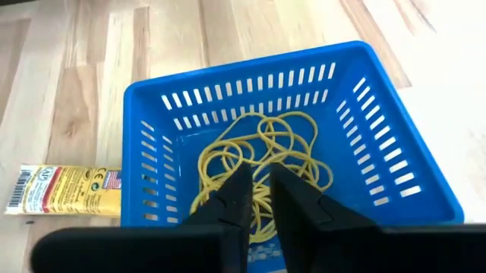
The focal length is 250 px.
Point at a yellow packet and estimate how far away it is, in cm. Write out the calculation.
Position in the image: (58, 189)
Endpoints: (62, 214), (63, 166)
Apparent size = sqrt((63 - 62)^2 + (214 - 166)^2) = 48 px
Physical size ≈ 3.2 cm
Depth = focal length * physical size / apparent size = 250 * 3.2 / 48 = 16.7 cm
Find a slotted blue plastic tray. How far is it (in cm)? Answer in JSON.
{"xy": [326, 82], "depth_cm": 17.2}
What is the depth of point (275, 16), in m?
0.25
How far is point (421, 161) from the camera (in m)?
0.12
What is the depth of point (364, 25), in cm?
23.3
